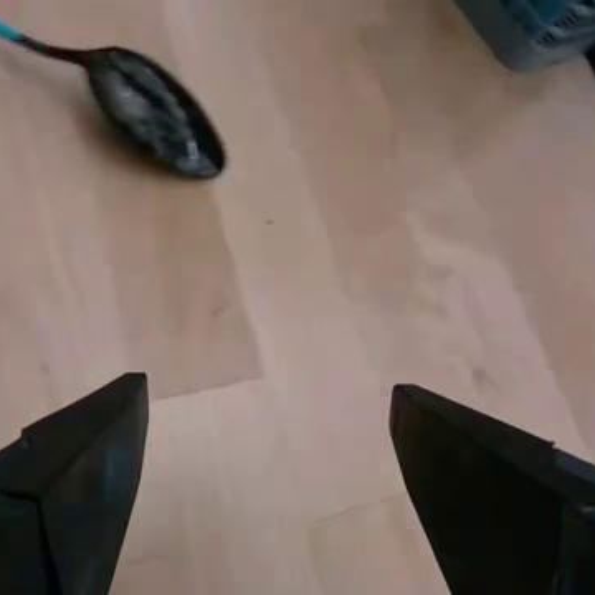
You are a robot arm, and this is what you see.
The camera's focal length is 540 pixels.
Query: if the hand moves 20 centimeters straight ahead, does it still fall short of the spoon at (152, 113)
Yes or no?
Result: No
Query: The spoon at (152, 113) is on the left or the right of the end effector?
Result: Left
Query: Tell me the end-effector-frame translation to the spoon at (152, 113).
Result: Left: 3.9 centimeters, up: 5.1 centimeters and forward: 12.2 centimeters
